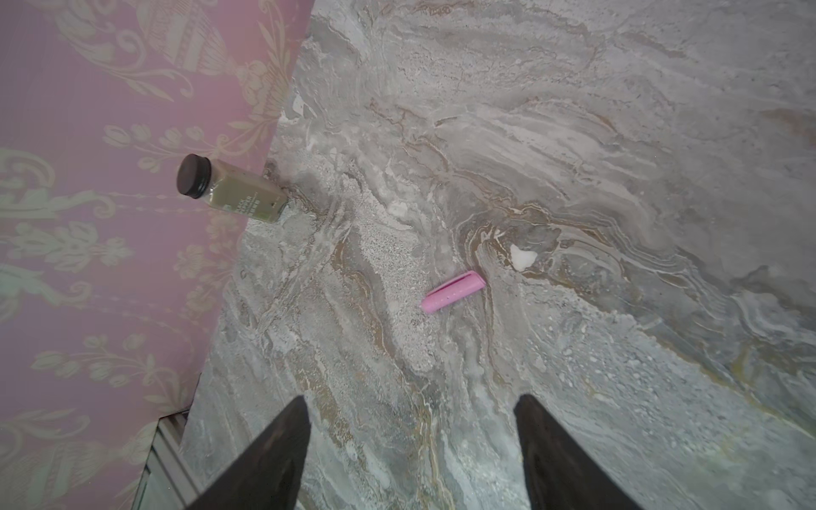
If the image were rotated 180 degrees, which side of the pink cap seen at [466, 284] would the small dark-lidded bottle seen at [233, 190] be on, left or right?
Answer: Right
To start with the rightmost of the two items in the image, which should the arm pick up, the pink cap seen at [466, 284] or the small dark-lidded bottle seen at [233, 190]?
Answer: The pink cap
